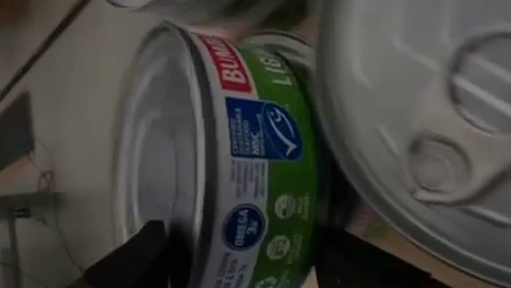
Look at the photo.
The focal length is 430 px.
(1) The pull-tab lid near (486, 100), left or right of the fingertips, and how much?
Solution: Best guess: 0.037 meters to the right.
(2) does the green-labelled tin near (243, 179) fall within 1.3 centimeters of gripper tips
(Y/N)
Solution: N.
